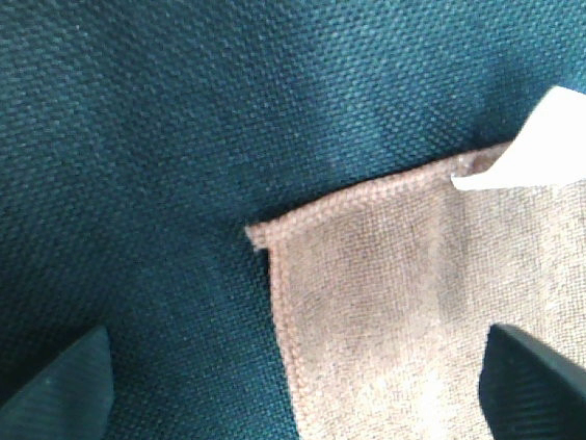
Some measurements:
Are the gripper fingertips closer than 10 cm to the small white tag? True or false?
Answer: true
